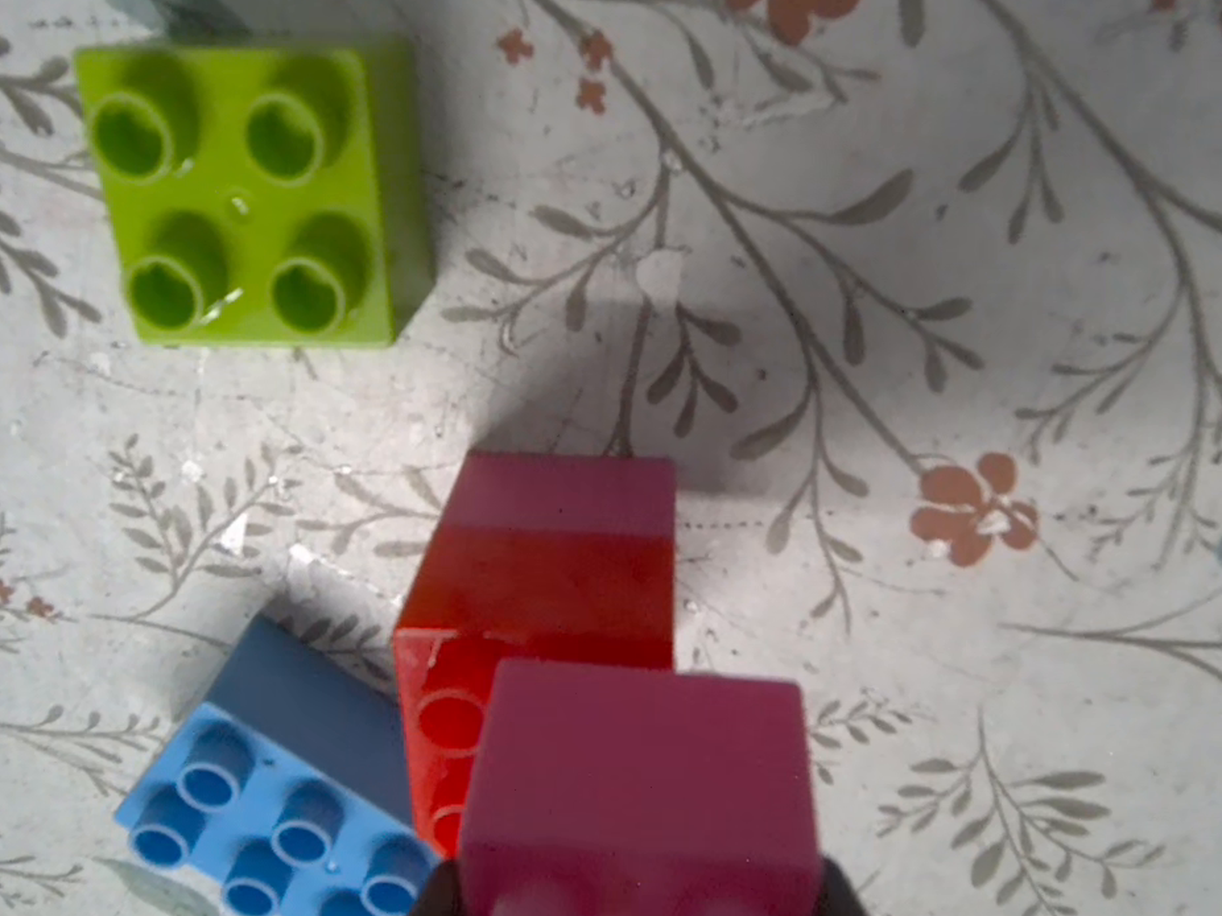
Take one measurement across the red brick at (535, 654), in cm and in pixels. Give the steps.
Physical size ≈ 3.2 cm
Opposite edges: (395, 654), (673, 654)
Size in the image = 673 - 395 = 278 px
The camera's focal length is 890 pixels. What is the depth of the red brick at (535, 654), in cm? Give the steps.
Depth = focal length × physical size / size in the image = 890 × 3.2 / 278 = 10.2 cm
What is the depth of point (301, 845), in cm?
13.7
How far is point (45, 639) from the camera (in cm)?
15.1
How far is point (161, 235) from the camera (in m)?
0.101
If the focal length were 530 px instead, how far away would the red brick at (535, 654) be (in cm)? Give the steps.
Depth = focal length × physical size / size in the image = 530 × 3.2 / 278 = 6.1 cm
